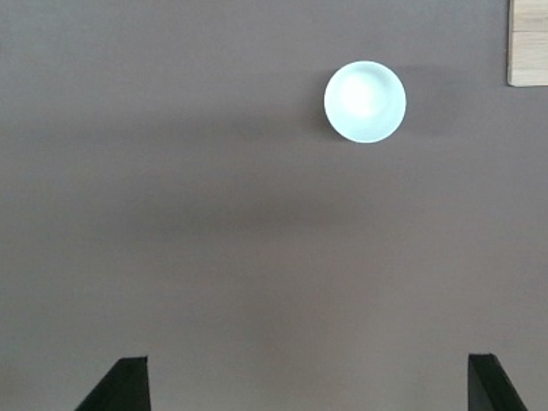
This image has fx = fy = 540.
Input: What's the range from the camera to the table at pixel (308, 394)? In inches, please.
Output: roughly 27.5 inches
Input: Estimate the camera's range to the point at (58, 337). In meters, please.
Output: roughly 0.733 meters
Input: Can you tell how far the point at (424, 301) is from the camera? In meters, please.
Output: roughly 0.634 meters
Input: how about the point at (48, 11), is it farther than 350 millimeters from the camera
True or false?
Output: true
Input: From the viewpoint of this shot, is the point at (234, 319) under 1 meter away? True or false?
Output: true
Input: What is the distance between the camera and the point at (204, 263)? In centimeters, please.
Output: roughly 66.7 centimeters
